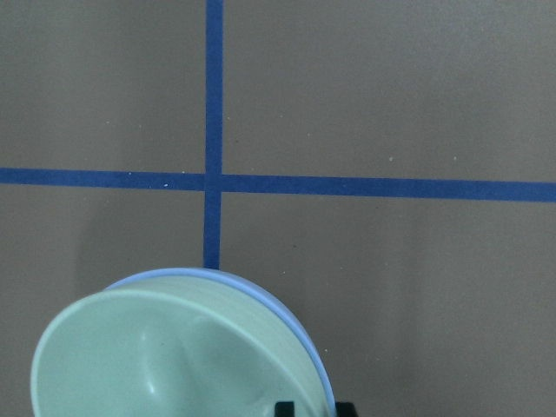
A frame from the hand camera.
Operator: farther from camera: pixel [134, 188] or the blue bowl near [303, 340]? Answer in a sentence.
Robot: Pixel [134, 188] is deeper.
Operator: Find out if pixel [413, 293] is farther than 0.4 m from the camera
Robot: nope
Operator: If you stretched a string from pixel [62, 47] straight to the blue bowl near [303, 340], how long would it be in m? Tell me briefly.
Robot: Just about 0.222 m.
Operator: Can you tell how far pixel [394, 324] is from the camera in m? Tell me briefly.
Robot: 0.219 m, roughly.
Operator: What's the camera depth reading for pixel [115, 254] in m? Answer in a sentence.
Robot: It's about 0.243 m away.
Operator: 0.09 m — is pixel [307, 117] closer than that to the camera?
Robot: nope
